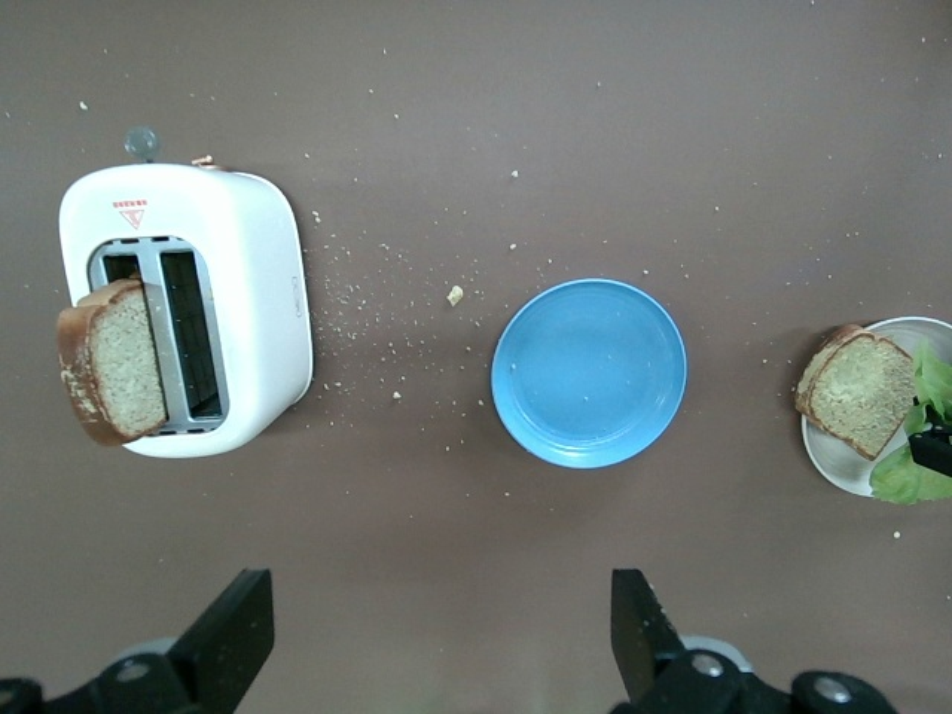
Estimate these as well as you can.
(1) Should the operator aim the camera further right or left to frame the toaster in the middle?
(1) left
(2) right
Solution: (1) left
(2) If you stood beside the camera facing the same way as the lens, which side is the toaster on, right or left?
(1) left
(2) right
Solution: (1) left
